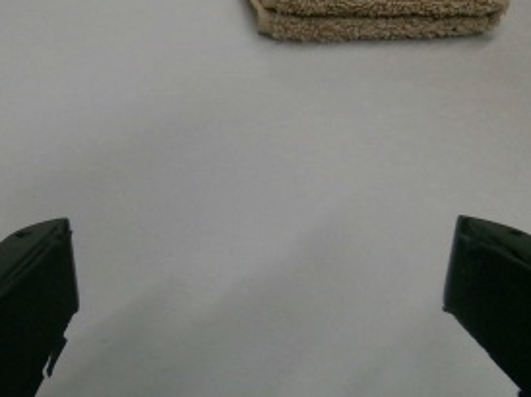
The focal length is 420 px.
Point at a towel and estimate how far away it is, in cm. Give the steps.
Position in the image: (312, 10)
Edges: (256, 10), (504, 10)
Apparent span = 504 - 256 = 248 px
Real span ~ 12.2 cm
Distance from the camera = focal length * real span / apparent span = 420 * 12.2 / 248 = 20.7 cm
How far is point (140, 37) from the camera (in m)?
0.197
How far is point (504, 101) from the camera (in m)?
0.189
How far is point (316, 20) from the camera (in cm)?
19.6
